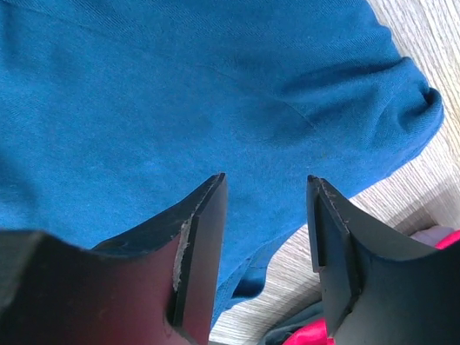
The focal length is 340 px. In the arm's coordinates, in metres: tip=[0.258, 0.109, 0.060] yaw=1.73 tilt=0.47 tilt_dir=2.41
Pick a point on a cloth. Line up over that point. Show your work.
Cloth: at (165, 61)
Going straight down, the gripper lands at: (245, 145)
Error right in the image ≈ -0.032 m
Error up in the image ≈ 0.050 m
Image right, in the arm's axes = (cos(yaw), sin(yaw)) = (cos(1.73), sin(1.73)) = (-0.159, 0.987)
Image up, in the arm's axes = (-sin(yaw), cos(yaw)) = (-0.987, -0.159)
Move = error right · image right + error up · image up = -0.032 · (-0.159, 0.987) + 0.050 · (-0.987, -0.159) = (-0.044, -0.040) m
Target = tip + move = (0.258, 0.109) + (-0.044, -0.040) = (0.214, 0.069) m
Length of the move = √((-0.044)² + (-0.040)²) = 0.059 m
Lined up before moving (within 0.02 m)? 0.059 ≥ 0.02, so no
